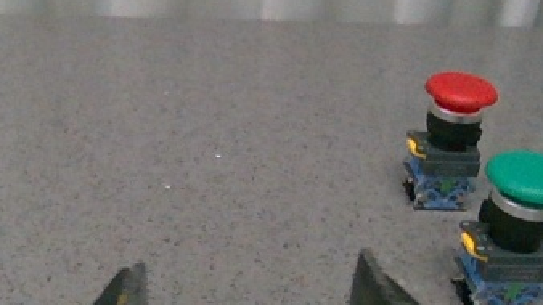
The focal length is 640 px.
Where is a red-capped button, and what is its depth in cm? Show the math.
Pixel: (463, 93)
Edge pixels: (426, 84), (496, 101)
Size in the image = √((496 − 426)² + (101 − 84)²) = 72 px
Real size ≈ 3.7 cm
Distance = focal length × real size / size in the image = 640 × 3.7 / 72 = 32.9 cm
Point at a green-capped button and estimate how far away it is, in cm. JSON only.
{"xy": [530, 178], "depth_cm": 26.9}
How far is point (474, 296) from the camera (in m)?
0.296
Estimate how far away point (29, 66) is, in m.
0.567
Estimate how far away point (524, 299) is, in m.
0.295
